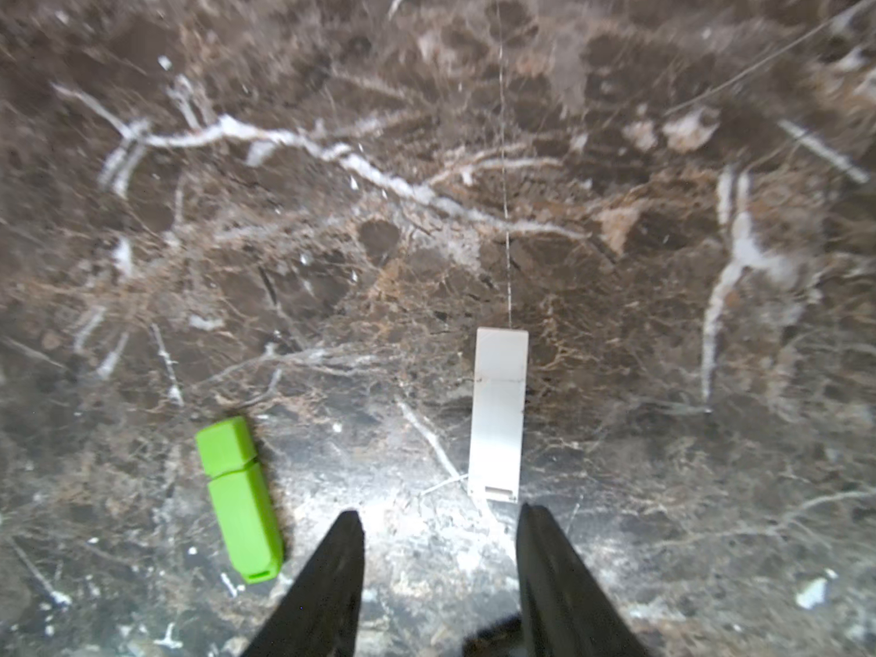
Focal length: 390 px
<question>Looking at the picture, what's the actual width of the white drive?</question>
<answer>around 0.018 m</answer>
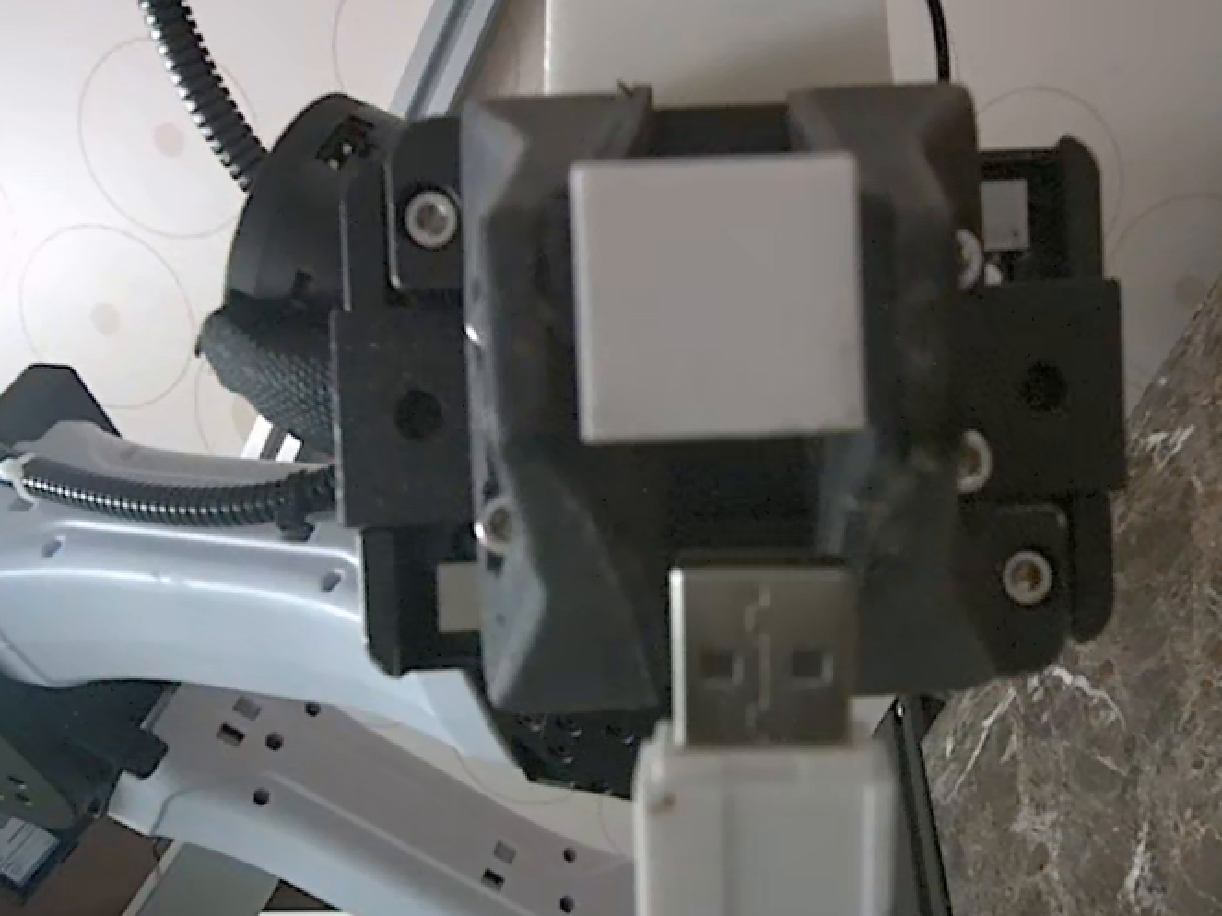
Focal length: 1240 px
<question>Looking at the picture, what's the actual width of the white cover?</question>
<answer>around 0.018 m</answer>
